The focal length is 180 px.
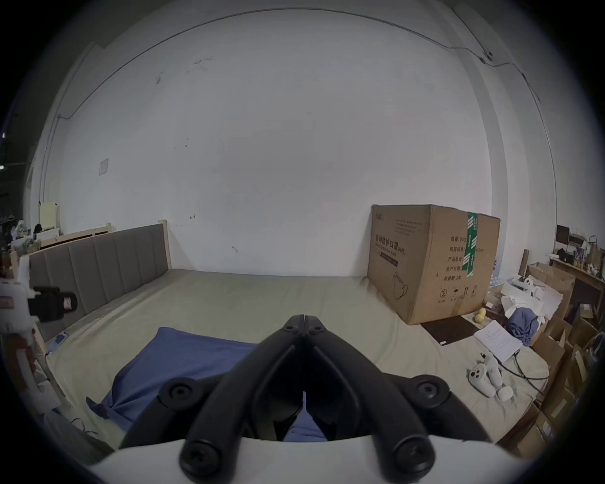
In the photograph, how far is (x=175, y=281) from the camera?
93.6cm

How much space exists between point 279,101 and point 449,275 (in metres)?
1.408

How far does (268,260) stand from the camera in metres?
1.186

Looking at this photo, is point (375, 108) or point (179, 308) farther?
point (375, 108)

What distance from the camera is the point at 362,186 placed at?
1102mm

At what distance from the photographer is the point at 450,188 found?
1080 mm

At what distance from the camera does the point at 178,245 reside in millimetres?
1162

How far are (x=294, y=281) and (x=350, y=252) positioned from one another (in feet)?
1.402

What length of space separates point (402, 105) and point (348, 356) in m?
1.596

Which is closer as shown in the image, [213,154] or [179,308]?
[179,308]

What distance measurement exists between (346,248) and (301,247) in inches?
11.99

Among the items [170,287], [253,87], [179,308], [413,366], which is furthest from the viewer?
[253,87]

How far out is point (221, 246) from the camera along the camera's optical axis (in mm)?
1167

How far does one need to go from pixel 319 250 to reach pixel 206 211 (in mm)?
824

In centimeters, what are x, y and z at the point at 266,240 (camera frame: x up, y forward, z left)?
(1.2, 116.3, 23.8)

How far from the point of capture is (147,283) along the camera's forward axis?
2.882 feet

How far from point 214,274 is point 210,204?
48.6 centimetres

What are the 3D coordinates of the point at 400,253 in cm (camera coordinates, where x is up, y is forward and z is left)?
(-5.0, 74.8, -45.5)

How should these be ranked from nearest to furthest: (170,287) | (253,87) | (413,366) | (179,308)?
(413,366)
(179,308)
(170,287)
(253,87)

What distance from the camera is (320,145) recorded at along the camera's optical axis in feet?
3.450

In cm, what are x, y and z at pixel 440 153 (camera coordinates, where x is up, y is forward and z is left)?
(69.9, 102.8, -109.1)

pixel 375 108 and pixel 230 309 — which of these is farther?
pixel 375 108

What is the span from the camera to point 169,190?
1086 mm
